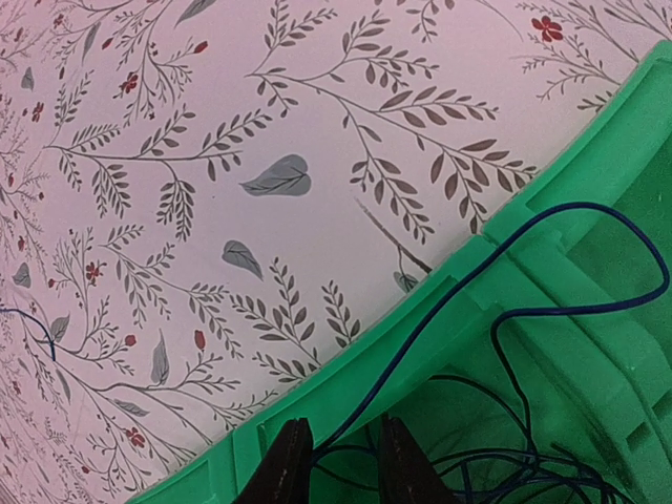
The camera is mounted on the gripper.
Measured from the camera, point <117, 117> is 6.7 in away.
The z-distance from the camera to point <98, 441> is 7.5 in.
In terms of distance to the camera, between point <121, 427> and point <250, 62> the larger belongs to point <121, 427>.
The z-distance from the camera to point <468, 151> is 5.3 in.
From where the picture was taken, point <116, 253> is about 6.8 in away.
From the viewpoint of this photo, point <65, 19> is 7.2 in away.
